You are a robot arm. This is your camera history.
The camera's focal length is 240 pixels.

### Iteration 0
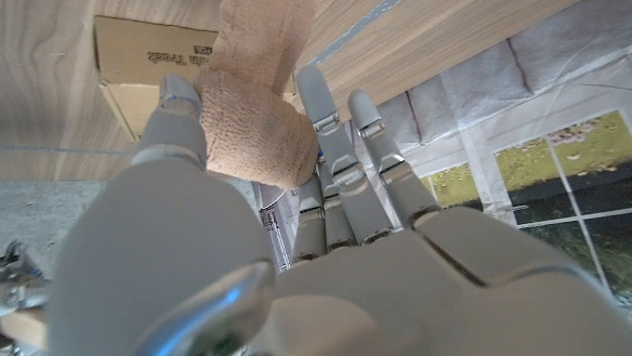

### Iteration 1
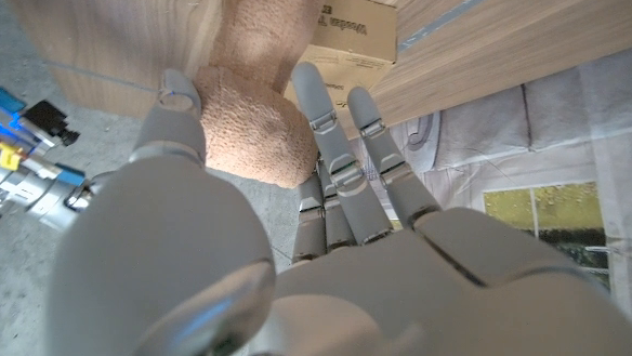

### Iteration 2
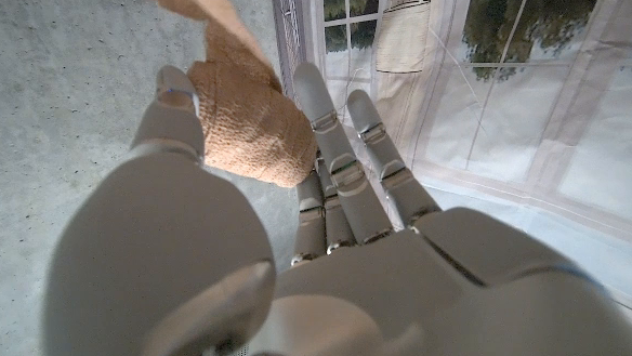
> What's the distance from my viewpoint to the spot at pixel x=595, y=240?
The range from the camera to the spot at pixel x=595, y=240 is 35.4 cm.
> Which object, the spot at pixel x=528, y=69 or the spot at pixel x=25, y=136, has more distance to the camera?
Out of the spot at pixel x=528, y=69 and the spot at pixel x=25, y=136, the one further from the camera is the spot at pixel x=25, y=136.
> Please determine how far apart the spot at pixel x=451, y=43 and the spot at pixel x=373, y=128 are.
The spot at pixel x=373, y=128 lies at a distance from the spot at pixel x=451, y=43 of about 42.0 cm.
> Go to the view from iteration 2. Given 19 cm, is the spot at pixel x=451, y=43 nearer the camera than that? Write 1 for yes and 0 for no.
0
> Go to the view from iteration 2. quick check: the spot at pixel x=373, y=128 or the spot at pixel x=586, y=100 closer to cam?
Between the spot at pixel x=373, y=128 and the spot at pixel x=586, y=100, the one closer to the camera is the spot at pixel x=373, y=128.
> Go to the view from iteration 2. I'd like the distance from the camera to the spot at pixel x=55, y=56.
Looking through the camera, the spot at pixel x=55, y=56 is about 52.3 cm away.
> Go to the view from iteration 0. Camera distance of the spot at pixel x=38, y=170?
The distance from the camera to the spot at pixel x=38, y=170 is 50.8 cm.
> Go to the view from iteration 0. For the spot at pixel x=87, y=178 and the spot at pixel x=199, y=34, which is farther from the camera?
Between the spot at pixel x=87, y=178 and the spot at pixel x=199, y=34, the more distant from the lens is the spot at pixel x=87, y=178.
